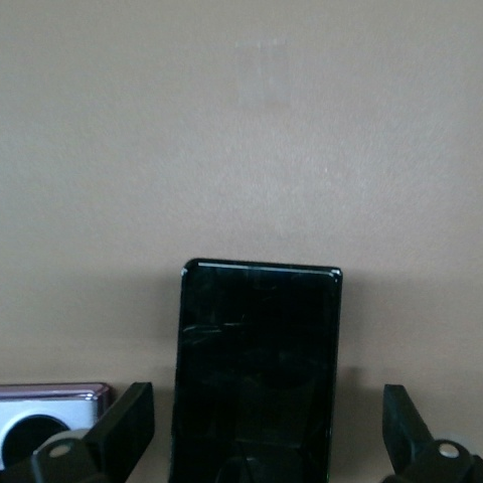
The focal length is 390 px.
Question: Distance from the end of the fingers to the long black phone at <258, 367>, please. [cm]
Answer: 1.3

Question: how much the gripper must go left-right, up-down and front-back for touching the lilac-white phone at <29, 417>? [cm]
Answer: 10.3 left / 1.2 down / 0.1 forward

